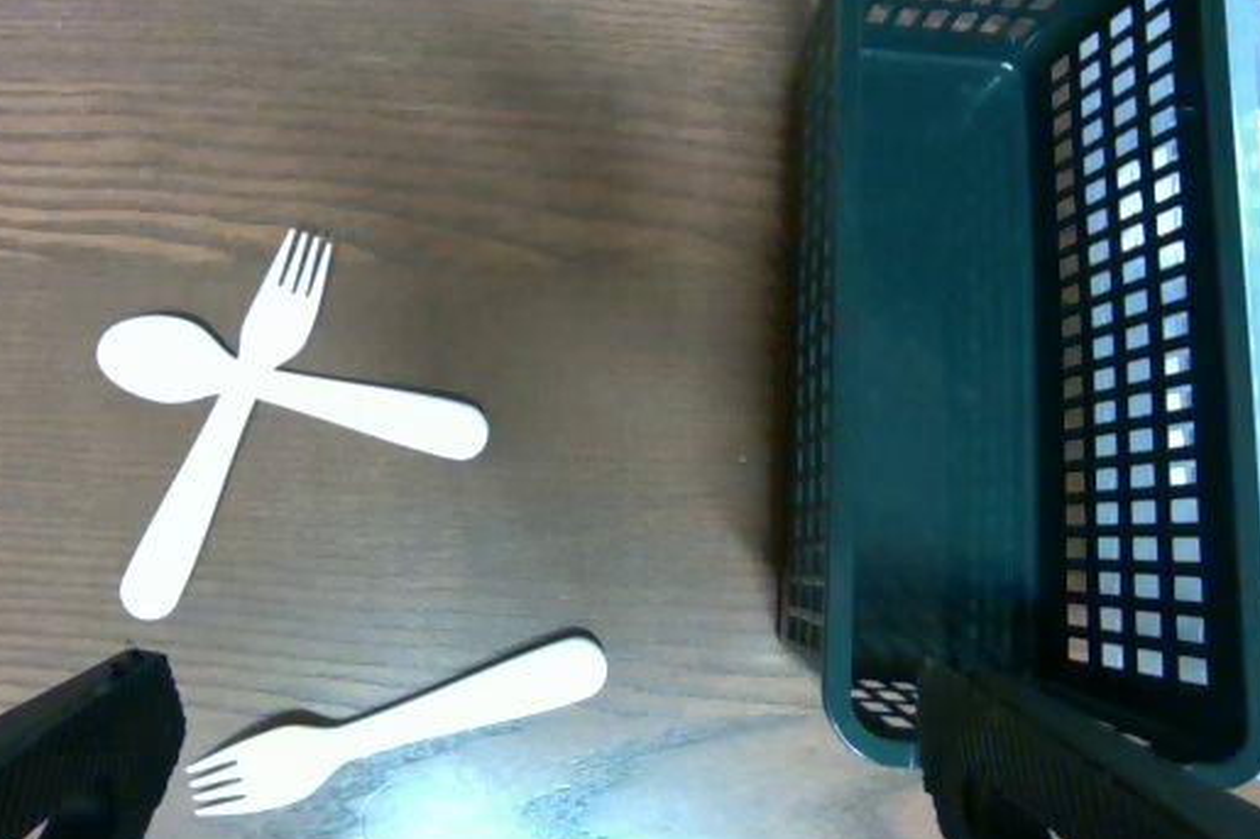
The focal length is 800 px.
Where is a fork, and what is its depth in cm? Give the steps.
Pixel: (267, 771)
Edge pixels: (193, 796), (604, 659)
Size in pixels = sqrt((604 - 193)^2 + (796 - 659)^2) = 433 px
Actual size ≈ 16.0 cm
Distance from the camera = focal length * actual size / size in pixels = 800 * 16.0 / 433 = 29.6 cm
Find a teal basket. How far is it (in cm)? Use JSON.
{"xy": [1023, 485], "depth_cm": 31.9}
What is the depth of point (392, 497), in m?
0.312
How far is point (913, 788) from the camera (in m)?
0.299
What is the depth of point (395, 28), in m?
0.348
